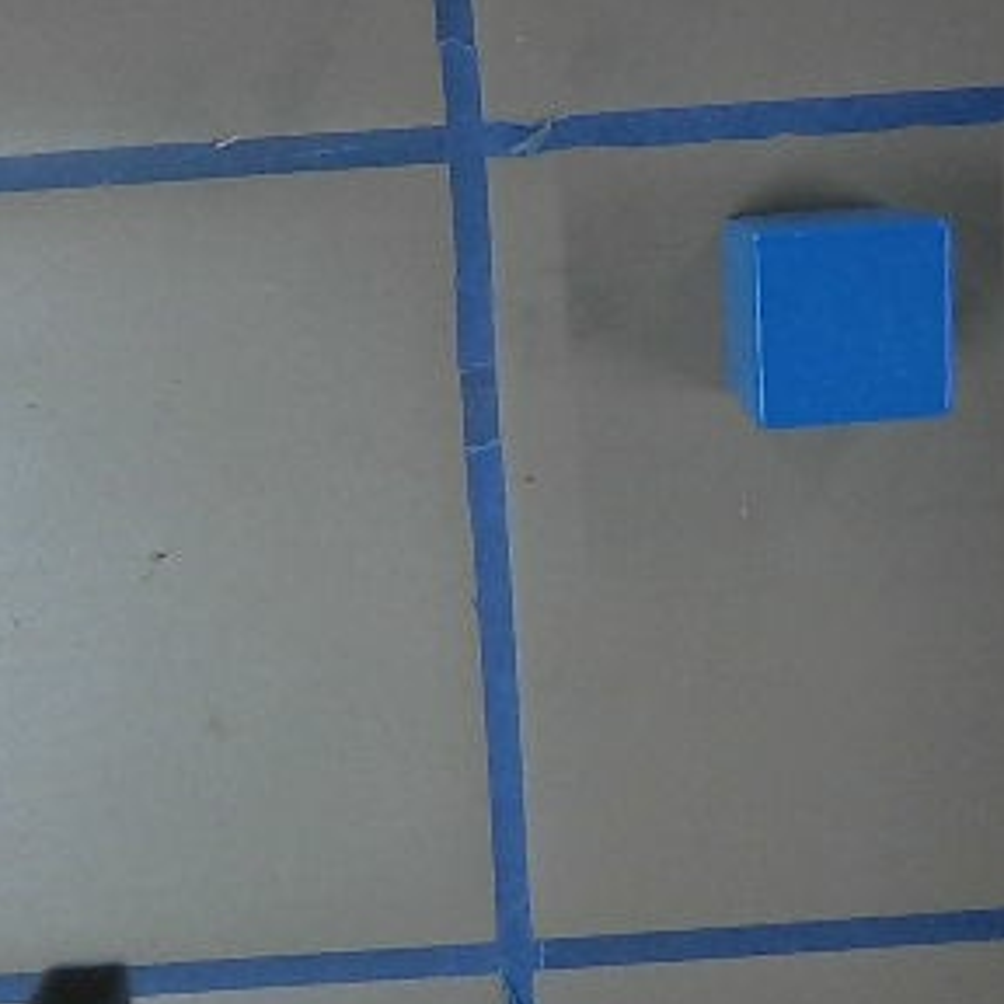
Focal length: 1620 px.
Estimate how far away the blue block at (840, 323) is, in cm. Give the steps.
True size ≈ 5.2 cm
Edge pixels: (840, 210), (840, 423)
Size in the image = 423 - 210 = 213 px
Distance from the camera = focal length * true size / size in the image = 1620 * 5.2 / 213 = 39.5 cm
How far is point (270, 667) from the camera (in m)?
0.462
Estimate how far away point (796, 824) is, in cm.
47.2
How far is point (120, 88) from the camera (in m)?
0.432
